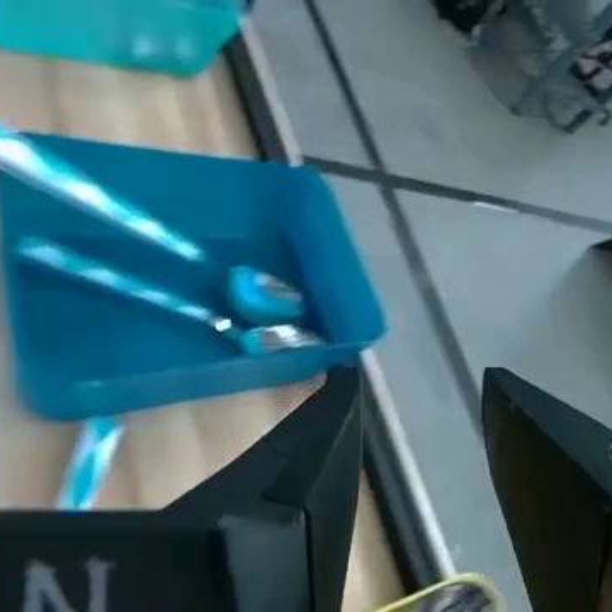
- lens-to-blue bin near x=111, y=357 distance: 290 millimetres
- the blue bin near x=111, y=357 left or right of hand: left
